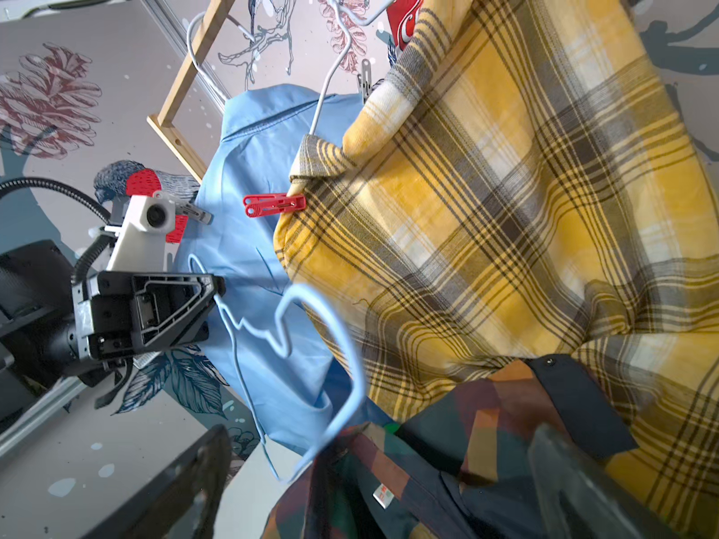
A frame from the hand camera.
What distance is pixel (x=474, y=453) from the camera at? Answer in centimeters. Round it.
28
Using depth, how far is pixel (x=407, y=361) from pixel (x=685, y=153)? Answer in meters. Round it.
0.34
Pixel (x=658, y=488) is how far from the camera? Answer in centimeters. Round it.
26
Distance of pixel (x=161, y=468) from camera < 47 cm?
no
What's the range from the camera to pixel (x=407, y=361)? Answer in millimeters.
382
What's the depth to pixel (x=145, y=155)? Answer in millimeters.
742
